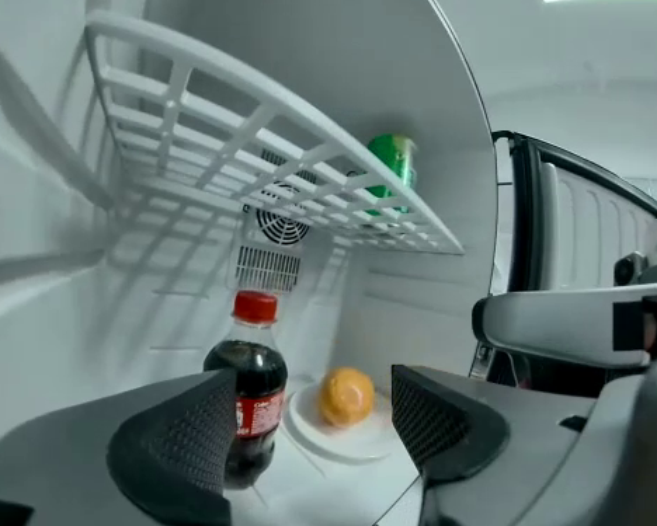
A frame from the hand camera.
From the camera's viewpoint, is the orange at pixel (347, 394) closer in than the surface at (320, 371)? Yes.
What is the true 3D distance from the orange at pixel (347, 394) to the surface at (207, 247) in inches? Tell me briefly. About 8.9 inches, straight-line.
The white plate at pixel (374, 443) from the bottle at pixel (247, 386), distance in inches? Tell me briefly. Roughly 7.4 inches in a straight line.
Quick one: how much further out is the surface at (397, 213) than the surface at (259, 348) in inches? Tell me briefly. 2.1 inches behind.
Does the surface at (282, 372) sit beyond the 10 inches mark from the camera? No.
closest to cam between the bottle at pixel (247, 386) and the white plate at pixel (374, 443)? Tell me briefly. The bottle is closest.
